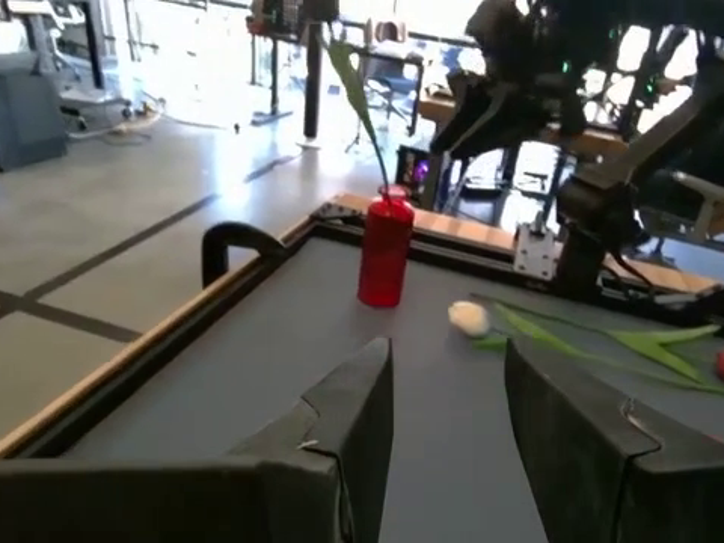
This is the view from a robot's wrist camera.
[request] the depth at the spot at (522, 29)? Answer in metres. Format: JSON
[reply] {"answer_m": 0.406}
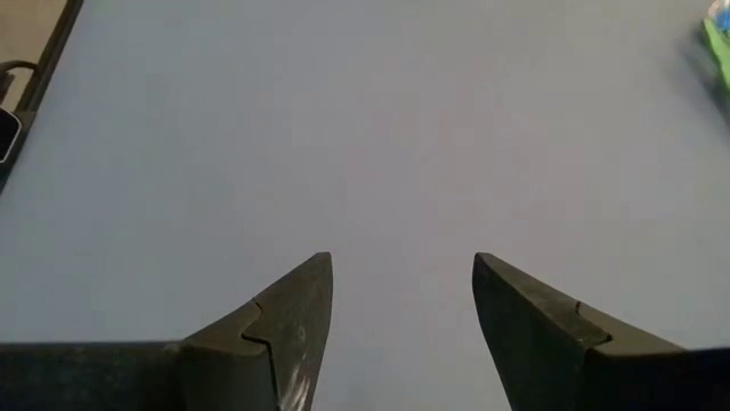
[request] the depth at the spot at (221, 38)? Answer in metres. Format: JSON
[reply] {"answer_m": 0.346}
